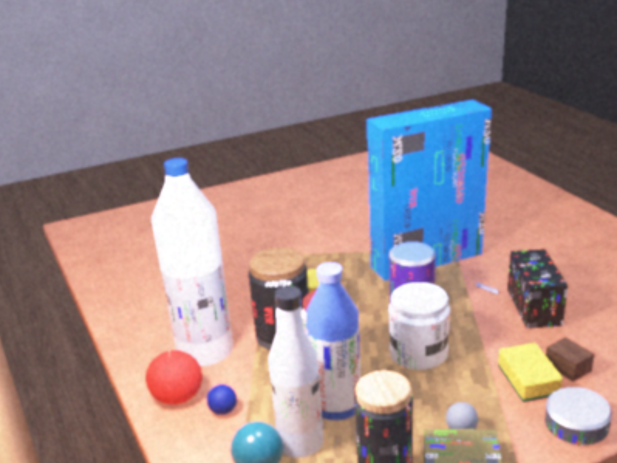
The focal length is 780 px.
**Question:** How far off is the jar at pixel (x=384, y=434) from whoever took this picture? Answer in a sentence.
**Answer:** The distance from the camera to the jar at pixel (x=384, y=434) is 87 cm.

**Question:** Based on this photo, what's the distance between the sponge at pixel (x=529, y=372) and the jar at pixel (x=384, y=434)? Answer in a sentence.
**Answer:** The vector from the sponge at pixel (x=529, y=372) to the jar at pixel (x=384, y=434) has a length of 30 cm.

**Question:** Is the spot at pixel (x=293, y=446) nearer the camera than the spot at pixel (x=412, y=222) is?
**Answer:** Yep.

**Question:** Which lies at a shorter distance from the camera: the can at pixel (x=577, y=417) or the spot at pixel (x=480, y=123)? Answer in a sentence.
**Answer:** Between the can at pixel (x=577, y=417) and the spot at pixel (x=480, y=123), the one more in the foreground is the can at pixel (x=577, y=417).

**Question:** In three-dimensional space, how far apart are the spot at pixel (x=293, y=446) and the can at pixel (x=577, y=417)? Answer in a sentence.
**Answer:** As the crow flies, the spot at pixel (x=293, y=446) to the can at pixel (x=577, y=417) is 37 cm.

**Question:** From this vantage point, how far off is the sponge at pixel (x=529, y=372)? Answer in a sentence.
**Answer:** The depth of the sponge at pixel (x=529, y=372) is 107 cm.

